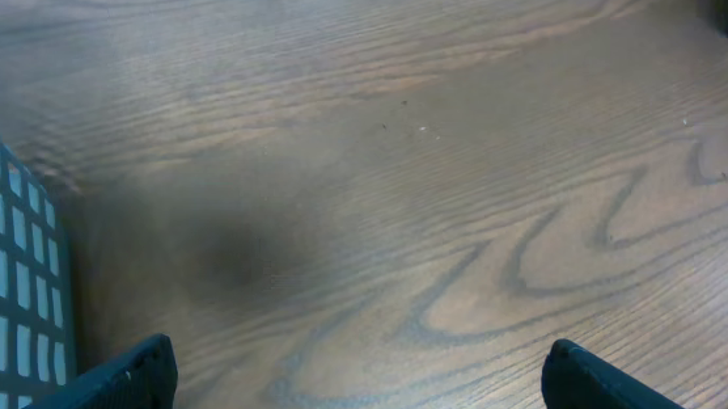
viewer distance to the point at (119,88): 16 inches
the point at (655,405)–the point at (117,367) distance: 4 inches
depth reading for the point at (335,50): 18 inches
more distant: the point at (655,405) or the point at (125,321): the point at (125,321)
